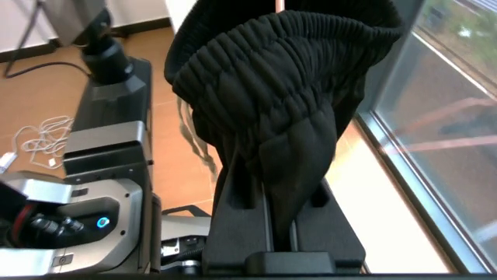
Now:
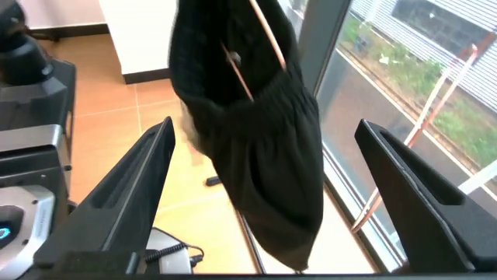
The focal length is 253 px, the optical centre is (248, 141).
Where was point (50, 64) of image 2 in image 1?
[131, 63]
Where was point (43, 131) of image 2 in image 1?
[129, 127]
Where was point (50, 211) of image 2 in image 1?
[139, 204]
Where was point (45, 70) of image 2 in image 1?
[127, 69]
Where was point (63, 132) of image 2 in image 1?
[145, 128]
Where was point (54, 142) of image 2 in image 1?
[139, 138]
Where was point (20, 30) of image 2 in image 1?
[107, 33]
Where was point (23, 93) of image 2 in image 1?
[111, 92]
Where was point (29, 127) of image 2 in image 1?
[118, 124]
